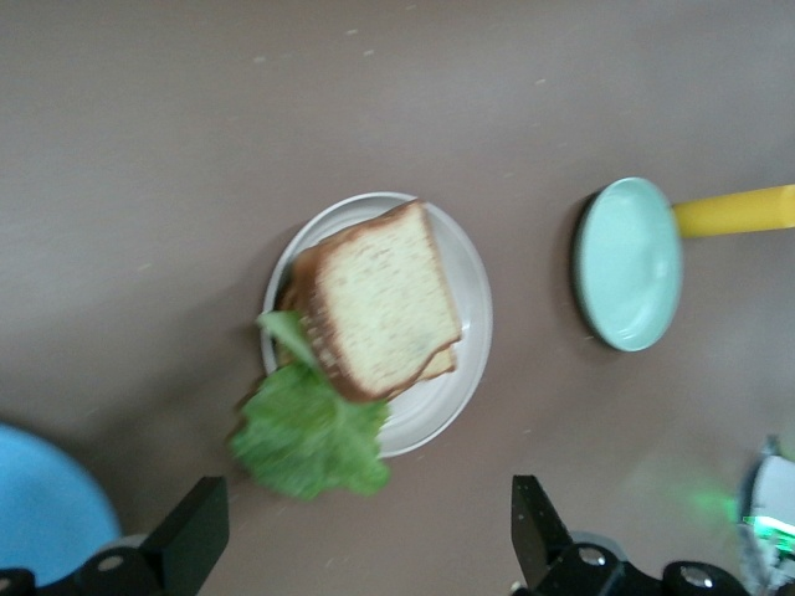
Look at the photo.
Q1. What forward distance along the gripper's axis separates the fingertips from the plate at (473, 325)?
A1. 26.0 cm.

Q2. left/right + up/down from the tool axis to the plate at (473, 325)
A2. Right by 7.3 cm / up by 2.0 cm.

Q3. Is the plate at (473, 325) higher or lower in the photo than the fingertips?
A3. Higher.

